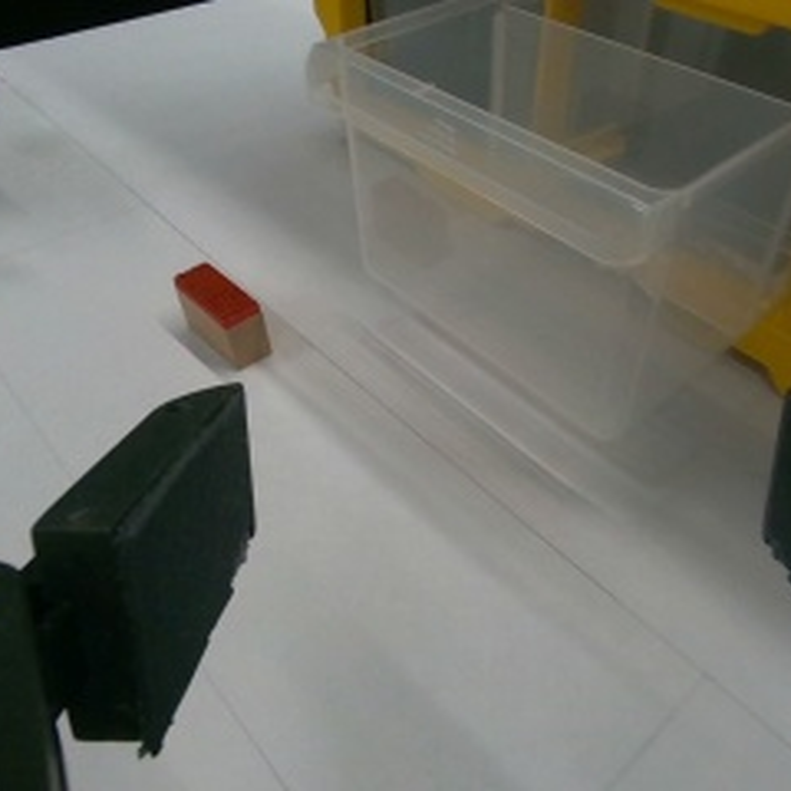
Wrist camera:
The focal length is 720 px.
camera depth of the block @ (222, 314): 24 centimeters
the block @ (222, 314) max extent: 4 centimeters
